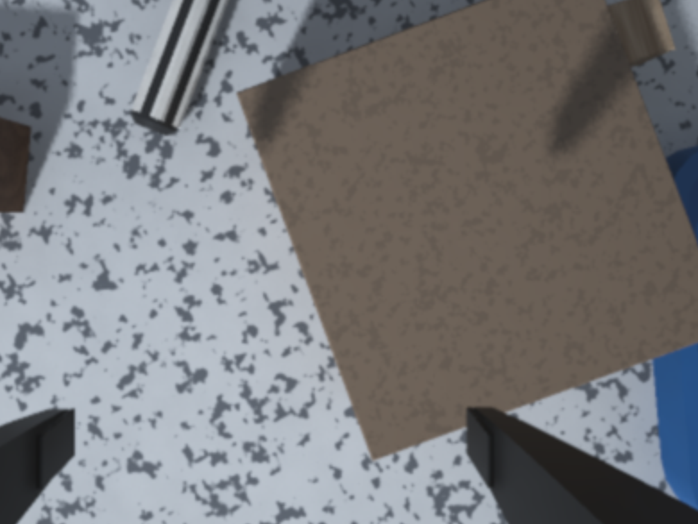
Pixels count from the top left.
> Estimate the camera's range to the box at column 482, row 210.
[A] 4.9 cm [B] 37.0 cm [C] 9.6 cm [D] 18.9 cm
D
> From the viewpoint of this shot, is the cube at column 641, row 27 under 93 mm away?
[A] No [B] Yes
A
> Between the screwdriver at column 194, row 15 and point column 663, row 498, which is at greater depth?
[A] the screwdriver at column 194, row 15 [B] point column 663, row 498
A
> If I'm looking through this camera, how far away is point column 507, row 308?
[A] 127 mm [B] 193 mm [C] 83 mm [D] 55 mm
B
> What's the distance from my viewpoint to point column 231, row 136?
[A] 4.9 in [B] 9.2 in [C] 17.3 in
B
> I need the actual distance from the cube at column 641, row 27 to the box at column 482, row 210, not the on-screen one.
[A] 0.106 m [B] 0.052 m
A
